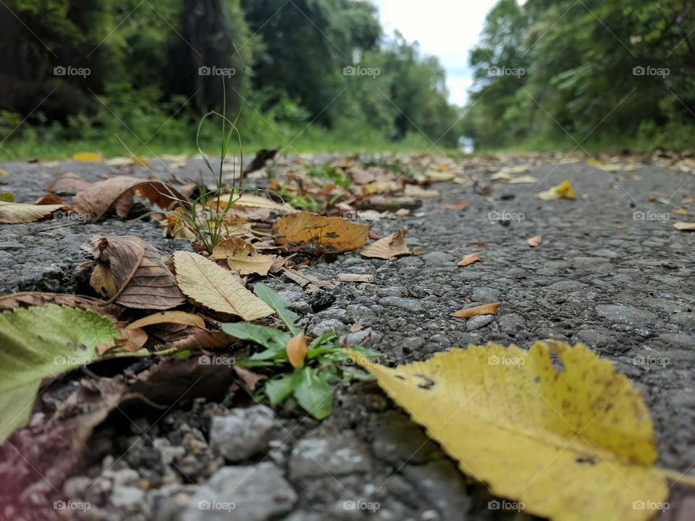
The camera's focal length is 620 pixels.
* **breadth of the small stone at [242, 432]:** 0.4 in.
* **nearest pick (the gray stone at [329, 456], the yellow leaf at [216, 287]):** The gray stone.
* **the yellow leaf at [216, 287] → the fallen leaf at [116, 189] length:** 5.0 in.
